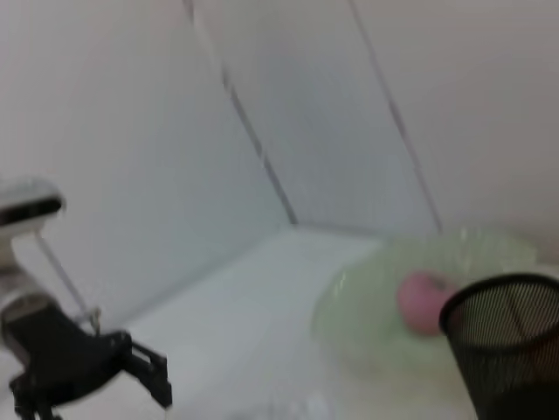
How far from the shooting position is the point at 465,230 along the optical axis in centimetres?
57.7

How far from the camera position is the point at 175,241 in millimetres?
933

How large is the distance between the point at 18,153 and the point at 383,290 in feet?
1.912

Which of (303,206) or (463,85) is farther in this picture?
(303,206)

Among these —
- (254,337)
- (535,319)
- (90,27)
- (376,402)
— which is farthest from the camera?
(90,27)

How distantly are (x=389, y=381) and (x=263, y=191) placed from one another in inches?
21.60

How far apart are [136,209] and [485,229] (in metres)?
0.565

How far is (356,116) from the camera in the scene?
0.668 meters

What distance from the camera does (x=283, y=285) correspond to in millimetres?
783

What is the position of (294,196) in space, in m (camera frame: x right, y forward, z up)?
(0.016, 0.939, 0.026)

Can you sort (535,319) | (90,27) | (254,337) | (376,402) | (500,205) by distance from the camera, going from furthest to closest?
(90,27) > (254,337) > (500,205) > (376,402) > (535,319)

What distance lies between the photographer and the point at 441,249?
581mm

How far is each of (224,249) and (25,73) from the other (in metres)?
0.428

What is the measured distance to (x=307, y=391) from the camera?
1.710 feet

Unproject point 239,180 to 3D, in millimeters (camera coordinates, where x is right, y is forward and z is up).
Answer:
(-83, 958, 56)

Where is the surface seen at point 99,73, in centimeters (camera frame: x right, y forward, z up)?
(-29.0, 83.1, 21.5)

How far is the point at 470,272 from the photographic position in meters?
0.547

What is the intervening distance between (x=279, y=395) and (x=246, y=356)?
109 millimetres

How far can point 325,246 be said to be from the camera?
0.856 metres

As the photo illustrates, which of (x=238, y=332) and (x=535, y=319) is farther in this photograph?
(x=238, y=332)

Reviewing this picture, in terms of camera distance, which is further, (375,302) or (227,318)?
(227,318)

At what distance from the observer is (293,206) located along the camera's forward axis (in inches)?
37.91

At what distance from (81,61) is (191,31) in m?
0.182
